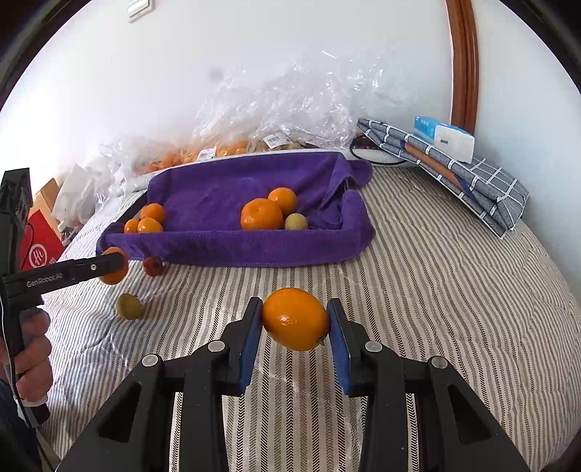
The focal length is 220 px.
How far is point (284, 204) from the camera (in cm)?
24.8
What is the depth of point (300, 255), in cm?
19.5
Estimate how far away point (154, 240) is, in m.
0.212
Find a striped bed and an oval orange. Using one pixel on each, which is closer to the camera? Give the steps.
Striped bed: at (454, 291), depth ≈ 16.4 cm
Oval orange: at (296, 318), depth ≈ 10.2 cm
Compare the depths: 10.2 < 16.4
Closer to the camera: oval orange
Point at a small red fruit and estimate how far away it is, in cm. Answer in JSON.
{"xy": [152, 266], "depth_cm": 20.8}
